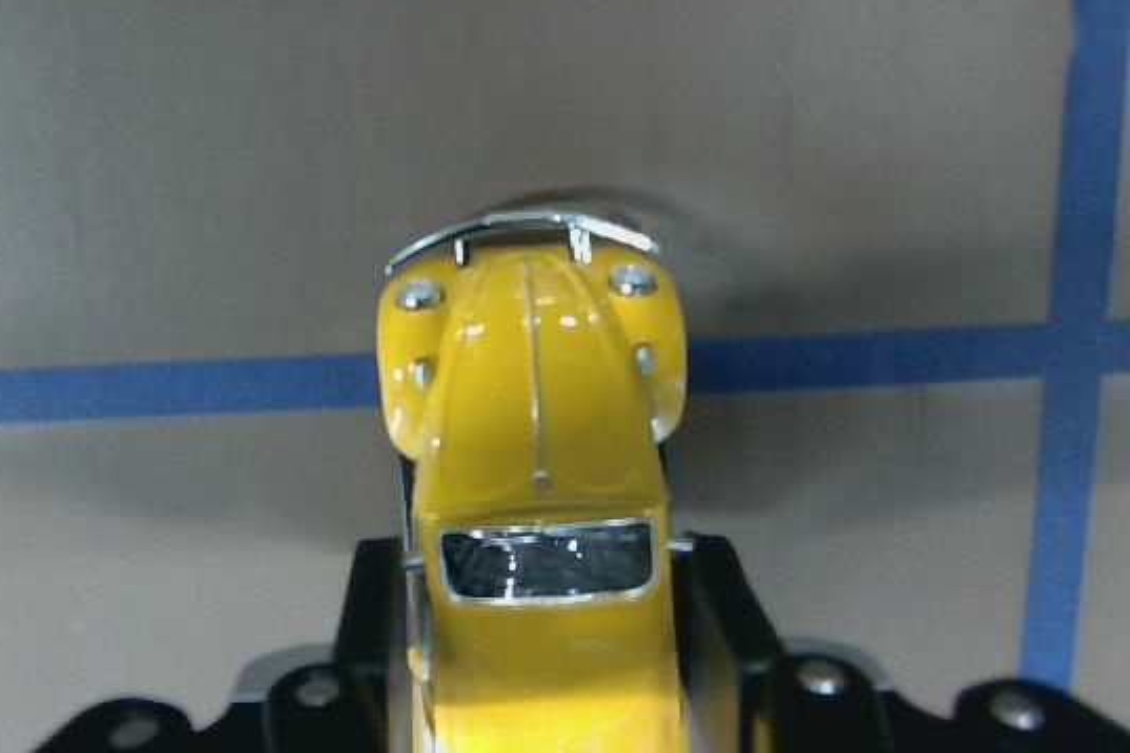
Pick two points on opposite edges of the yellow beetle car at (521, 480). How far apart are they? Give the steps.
Actual size ≈ 3.4 cm
Edge pixels: (413, 480), (663, 480)
Size in the image = 663 - 413 = 250 px
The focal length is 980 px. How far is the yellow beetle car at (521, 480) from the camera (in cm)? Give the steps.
Distance = focal length · actual size / size in the image = 980 · 3.4 / 250 = 13.3 cm
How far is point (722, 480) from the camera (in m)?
0.176
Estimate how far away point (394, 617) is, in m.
0.123
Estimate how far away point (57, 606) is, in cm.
18.3
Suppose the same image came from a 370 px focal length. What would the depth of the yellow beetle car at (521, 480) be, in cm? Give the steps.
Distance = focal length · actual size / size in the image = 370 · 3.4 / 250 = 5.0 cm
